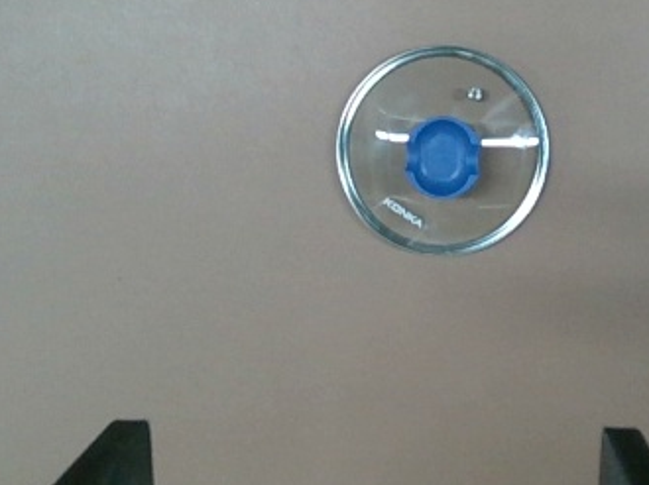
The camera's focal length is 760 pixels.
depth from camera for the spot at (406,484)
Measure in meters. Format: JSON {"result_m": 0.675}
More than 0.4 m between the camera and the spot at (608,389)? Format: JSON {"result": true}
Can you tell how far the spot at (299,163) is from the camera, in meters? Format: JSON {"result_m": 0.636}
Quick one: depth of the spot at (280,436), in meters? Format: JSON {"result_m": 0.682}
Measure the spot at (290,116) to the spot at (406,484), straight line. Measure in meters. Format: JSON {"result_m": 0.332}
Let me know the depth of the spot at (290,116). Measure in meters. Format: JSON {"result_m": 0.630}
